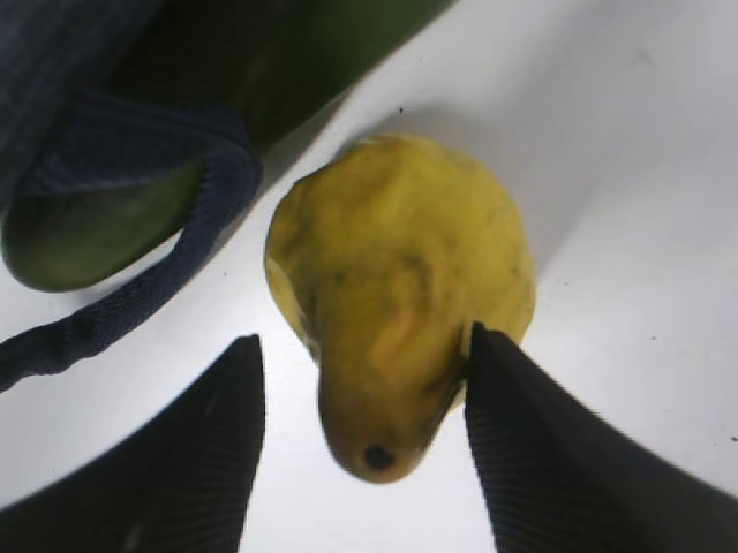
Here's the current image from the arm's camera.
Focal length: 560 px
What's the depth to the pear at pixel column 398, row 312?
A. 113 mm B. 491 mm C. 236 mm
A
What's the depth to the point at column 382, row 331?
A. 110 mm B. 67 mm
A
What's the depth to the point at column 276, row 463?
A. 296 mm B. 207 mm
B
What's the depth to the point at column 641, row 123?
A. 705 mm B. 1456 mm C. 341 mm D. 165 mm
D
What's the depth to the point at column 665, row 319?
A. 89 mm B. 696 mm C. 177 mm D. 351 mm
C
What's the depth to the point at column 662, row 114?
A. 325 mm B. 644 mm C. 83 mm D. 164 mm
D
